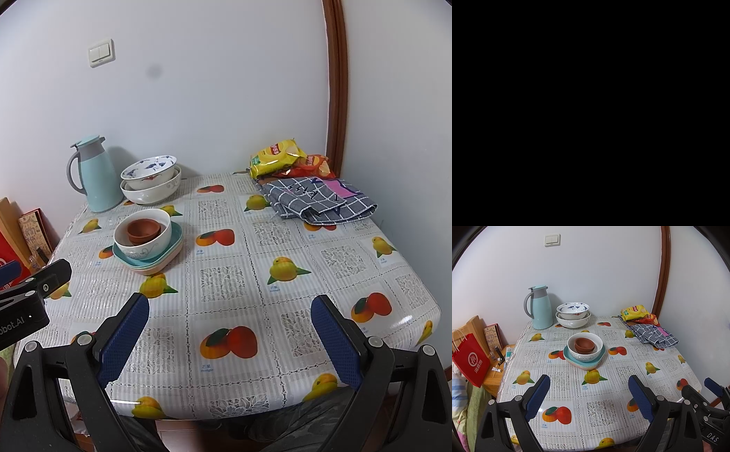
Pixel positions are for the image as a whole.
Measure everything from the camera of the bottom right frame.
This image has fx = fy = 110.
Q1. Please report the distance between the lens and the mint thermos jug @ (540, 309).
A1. Around 0.483 m.

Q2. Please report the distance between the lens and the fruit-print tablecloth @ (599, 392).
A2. Around 0.301 m.

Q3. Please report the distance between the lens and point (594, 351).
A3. Around 0.371 m.

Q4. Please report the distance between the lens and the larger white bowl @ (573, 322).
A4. Around 0.506 m.

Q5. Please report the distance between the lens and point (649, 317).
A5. Around 0.628 m.

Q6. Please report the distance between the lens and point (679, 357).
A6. Around 0.419 m.

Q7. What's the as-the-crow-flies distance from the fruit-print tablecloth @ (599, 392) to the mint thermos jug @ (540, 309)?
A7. Around 0.471 m.

